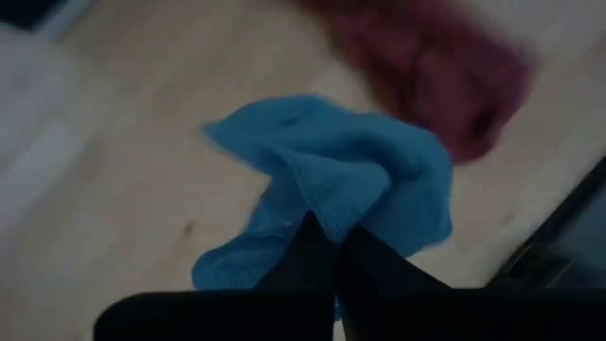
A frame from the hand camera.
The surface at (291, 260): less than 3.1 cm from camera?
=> no
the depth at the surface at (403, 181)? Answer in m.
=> 0.109 m from the camera.
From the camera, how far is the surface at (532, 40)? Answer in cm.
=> The camera is 28.4 cm from the surface at (532, 40).
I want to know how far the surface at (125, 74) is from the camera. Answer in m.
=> Roughly 0.298 m from the viewpoint.
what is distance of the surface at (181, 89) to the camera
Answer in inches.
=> Estimated at 11.6 in.
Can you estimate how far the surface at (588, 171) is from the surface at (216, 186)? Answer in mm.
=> About 343 mm.
